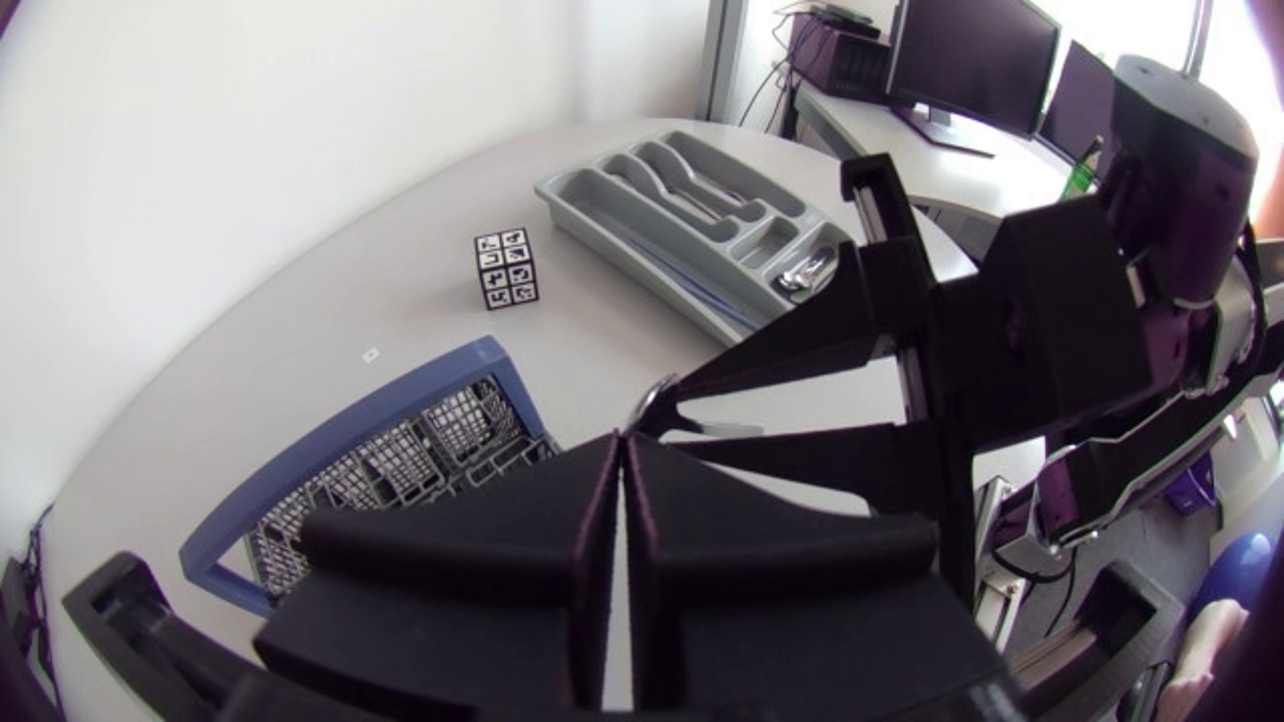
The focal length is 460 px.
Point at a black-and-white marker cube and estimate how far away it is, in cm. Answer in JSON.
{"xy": [506, 261], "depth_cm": 46.0}
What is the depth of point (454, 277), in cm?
53.0
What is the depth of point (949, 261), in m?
0.60
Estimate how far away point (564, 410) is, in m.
0.42
